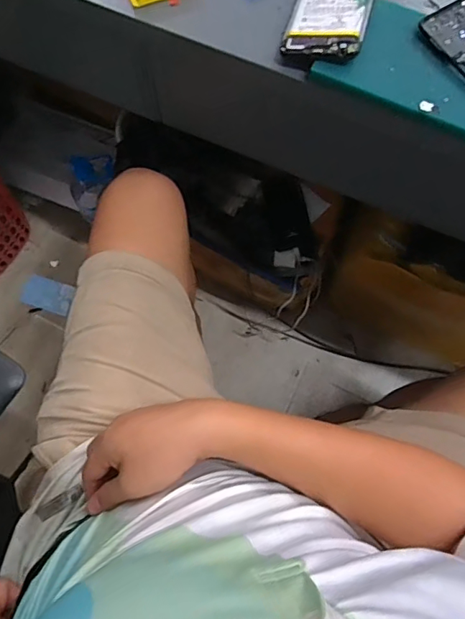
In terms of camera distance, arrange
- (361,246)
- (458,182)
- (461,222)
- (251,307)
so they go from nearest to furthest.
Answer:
(458,182)
(461,222)
(361,246)
(251,307)

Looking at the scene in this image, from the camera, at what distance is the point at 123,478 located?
0.44m

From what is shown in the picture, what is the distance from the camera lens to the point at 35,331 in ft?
3.71

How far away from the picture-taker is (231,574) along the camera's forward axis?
277mm

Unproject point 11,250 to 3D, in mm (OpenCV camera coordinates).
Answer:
(-502, -138, 1119)

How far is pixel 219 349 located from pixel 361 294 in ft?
1.09

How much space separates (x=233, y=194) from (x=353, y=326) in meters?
0.41

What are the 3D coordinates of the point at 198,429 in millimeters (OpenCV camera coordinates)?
(-29, 102, 438)

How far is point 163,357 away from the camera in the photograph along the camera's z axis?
1.932 feet

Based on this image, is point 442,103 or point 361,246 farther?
point 361,246

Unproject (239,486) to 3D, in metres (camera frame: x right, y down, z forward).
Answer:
(0.006, 0.152, 0.448)

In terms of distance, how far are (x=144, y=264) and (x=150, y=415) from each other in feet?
0.69

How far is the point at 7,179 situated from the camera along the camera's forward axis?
1095mm

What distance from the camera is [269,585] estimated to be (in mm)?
266

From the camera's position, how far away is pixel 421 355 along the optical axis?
3.465ft

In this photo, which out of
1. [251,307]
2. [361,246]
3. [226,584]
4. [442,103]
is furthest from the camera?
[251,307]

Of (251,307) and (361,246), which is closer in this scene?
(361,246)

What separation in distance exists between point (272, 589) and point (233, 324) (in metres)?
0.86

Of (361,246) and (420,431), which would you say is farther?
(361,246)

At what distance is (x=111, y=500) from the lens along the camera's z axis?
453 mm

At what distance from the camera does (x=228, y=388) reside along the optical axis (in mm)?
1094

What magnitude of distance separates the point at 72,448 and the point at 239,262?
49.3 centimetres

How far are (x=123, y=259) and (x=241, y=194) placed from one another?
1.436 feet
